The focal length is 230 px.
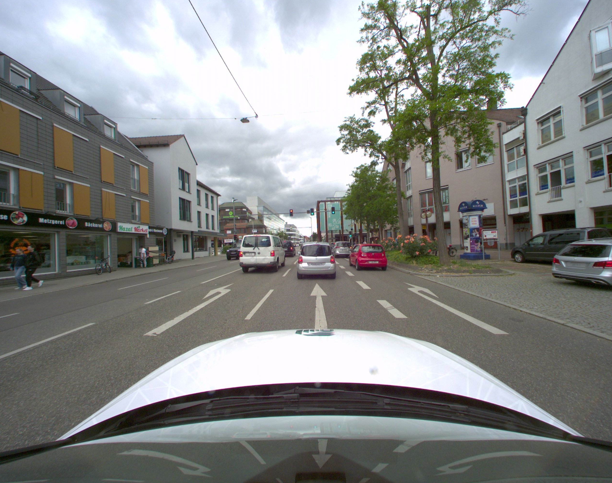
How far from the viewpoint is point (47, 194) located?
12.5 m

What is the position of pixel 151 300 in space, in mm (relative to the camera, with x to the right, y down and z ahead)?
(-4155, 1575, 6421)

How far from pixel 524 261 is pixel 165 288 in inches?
720

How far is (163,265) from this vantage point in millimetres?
20412

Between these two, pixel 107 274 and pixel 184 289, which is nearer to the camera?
pixel 184 289

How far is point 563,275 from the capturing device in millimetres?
7382

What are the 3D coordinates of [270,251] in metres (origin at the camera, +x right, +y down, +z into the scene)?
(-1.75, 0.48, 11.75)

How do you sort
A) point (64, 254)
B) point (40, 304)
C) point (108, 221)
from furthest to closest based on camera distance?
1. point (108, 221)
2. point (64, 254)
3. point (40, 304)

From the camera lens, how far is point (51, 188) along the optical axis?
12.7 meters

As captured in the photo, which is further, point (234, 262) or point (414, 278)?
point (234, 262)

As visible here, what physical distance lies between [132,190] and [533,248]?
26.7 metres

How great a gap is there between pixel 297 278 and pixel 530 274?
384 inches

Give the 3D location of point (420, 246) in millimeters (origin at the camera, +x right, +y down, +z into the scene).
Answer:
(6662, 265, 13420)

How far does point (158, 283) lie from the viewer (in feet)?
32.6

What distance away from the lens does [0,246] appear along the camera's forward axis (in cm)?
1499

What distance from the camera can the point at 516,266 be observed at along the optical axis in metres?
12.0

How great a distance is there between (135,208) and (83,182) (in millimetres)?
4416

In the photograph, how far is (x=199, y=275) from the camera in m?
12.2

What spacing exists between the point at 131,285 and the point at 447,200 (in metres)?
29.0

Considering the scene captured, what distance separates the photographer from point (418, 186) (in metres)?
28.3

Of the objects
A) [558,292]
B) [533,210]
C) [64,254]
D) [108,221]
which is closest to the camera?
[558,292]

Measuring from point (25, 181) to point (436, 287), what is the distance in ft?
61.5
